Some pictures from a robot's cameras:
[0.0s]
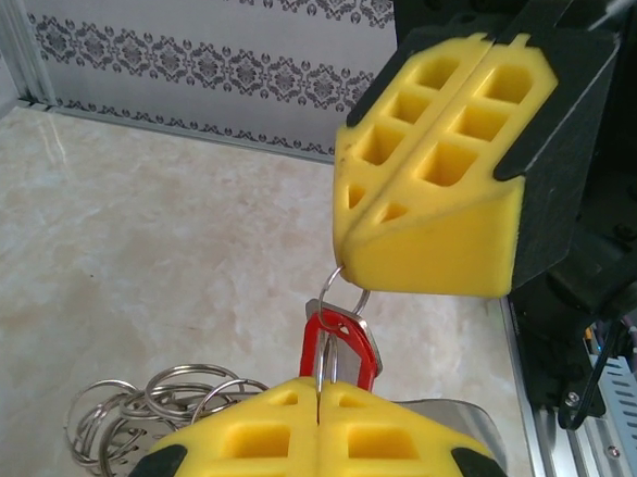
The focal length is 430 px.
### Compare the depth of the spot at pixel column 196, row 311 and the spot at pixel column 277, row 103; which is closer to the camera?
the spot at pixel column 196, row 311

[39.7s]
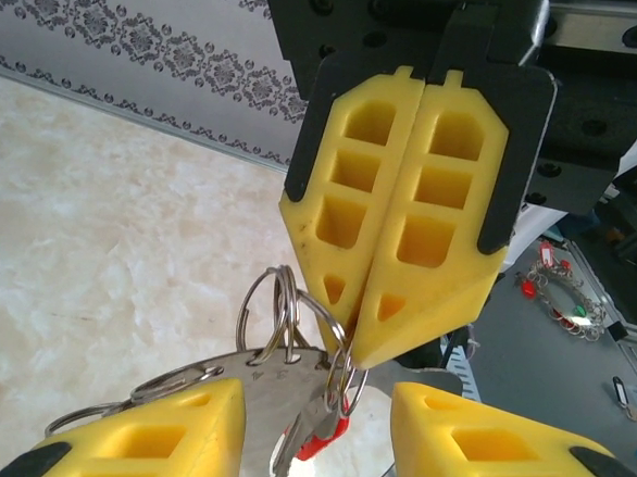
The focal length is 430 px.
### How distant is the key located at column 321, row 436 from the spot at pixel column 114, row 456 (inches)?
2 inches

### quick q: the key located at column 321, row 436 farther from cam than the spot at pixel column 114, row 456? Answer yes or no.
yes

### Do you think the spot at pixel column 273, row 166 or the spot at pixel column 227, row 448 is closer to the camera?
the spot at pixel column 227, row 448

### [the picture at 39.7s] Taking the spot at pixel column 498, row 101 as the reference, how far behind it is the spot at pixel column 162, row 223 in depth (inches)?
16 inches

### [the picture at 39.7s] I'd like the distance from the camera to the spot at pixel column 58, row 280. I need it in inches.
15 inches

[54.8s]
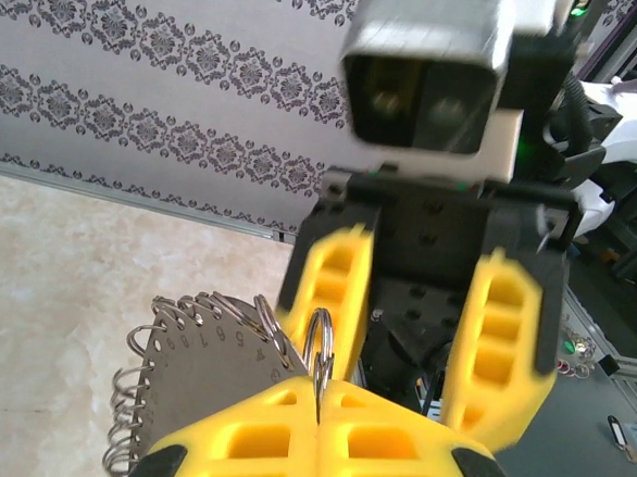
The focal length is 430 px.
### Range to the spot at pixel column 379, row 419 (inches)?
3 inches

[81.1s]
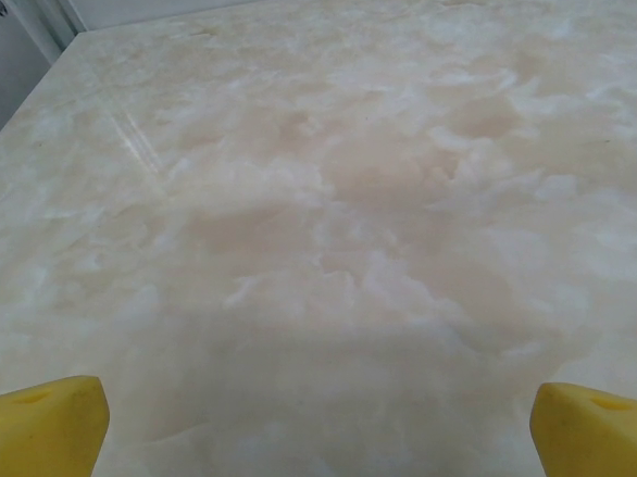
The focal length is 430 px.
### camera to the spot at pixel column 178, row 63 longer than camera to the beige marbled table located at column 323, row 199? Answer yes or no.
yes

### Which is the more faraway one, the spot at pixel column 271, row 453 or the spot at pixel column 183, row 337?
the spot at pixel column 183, row 337

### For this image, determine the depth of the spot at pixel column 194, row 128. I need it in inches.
11 inches

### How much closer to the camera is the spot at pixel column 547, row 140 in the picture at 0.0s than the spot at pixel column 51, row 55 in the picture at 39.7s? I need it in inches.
21 inches

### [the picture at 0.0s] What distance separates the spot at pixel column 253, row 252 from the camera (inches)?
19 inches

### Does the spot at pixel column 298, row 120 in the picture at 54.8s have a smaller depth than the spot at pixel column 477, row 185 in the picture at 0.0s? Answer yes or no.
no

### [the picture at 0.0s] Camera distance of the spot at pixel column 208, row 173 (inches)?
23 inches

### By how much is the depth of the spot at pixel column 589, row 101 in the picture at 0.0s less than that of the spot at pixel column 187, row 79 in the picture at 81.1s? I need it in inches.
9 inches

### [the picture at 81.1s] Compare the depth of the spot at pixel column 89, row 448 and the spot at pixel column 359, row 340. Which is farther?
the spot at pixel column 359, row 340

